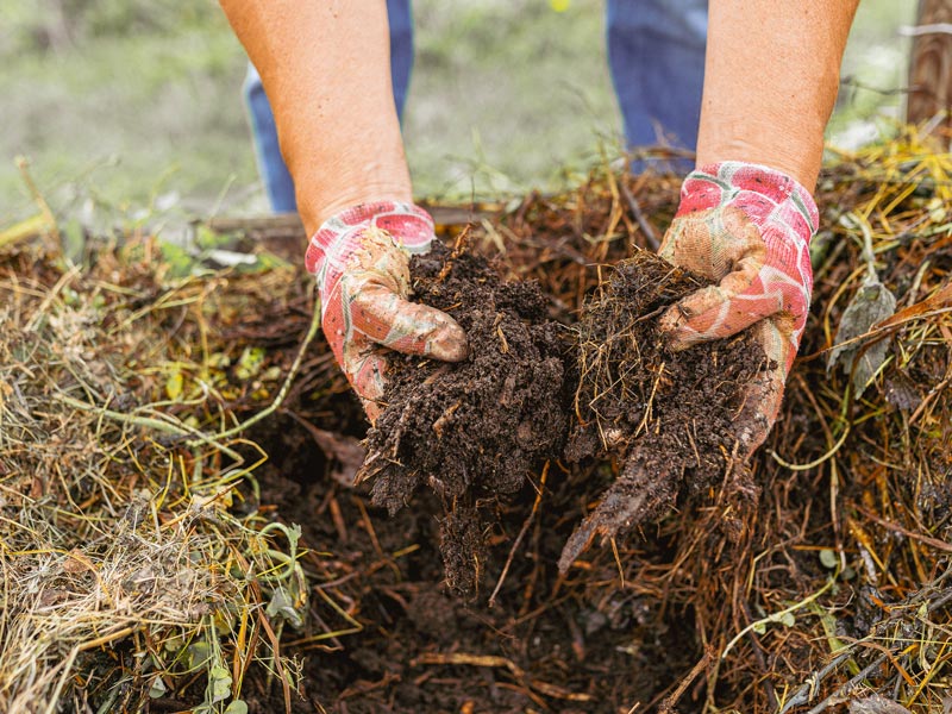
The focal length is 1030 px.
Roughly how long would you say the small green leaf at column 857, row 326 is?
Answer: Roughly 8.0 cm.
Before the grasp: does the gardening glove at column 747, row 274 fit within a 5 cm grip aperture? Write 1 for yes and 0 for no.
Answer: 0
